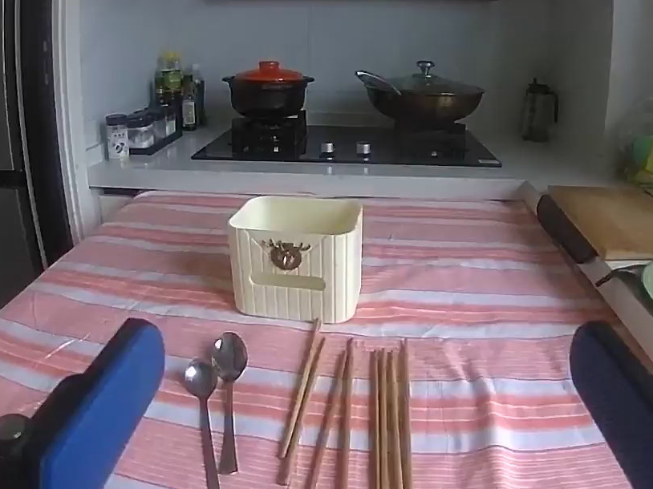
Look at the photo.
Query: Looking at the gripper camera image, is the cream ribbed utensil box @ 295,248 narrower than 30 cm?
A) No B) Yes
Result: B
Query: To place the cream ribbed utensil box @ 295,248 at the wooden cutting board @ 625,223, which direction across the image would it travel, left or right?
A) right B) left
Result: A
